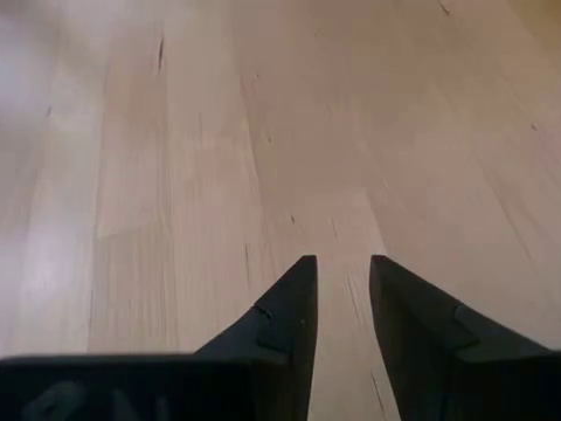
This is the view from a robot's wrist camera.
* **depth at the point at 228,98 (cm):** 21
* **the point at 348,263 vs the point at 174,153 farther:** point at 174,153
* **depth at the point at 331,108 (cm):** 18
